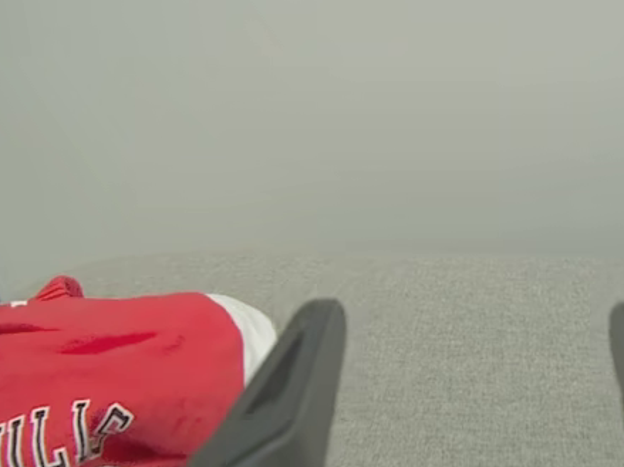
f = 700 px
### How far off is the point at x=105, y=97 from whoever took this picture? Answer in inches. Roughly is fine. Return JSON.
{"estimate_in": 31}

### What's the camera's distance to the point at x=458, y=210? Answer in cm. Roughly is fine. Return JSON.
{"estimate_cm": 73}

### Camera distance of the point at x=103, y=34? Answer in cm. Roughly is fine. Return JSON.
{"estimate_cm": 77}

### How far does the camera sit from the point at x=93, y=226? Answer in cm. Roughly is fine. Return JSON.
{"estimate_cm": 88}

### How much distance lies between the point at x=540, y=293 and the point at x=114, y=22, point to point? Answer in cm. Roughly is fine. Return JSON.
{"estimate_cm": 55}

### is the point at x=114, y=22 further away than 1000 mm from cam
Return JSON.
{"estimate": false}

